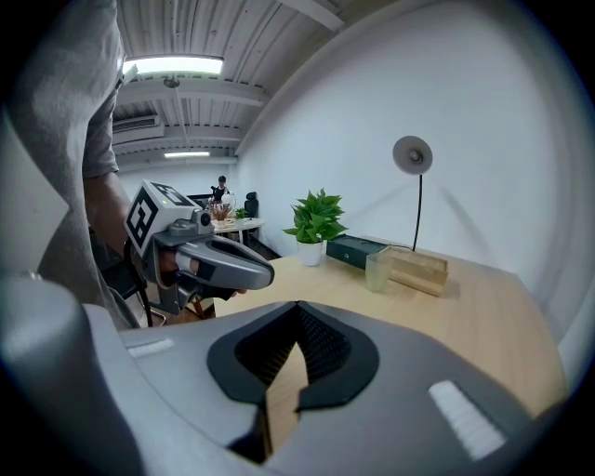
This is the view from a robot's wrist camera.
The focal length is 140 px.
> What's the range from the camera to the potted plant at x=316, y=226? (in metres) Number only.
0.44
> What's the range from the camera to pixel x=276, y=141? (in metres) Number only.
1.79
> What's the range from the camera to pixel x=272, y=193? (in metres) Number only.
2.12
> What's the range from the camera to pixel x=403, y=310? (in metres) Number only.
0.28
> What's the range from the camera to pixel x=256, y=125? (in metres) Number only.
2.28
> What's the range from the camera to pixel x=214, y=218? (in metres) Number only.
1.25
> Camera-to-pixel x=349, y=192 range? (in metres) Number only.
1.02
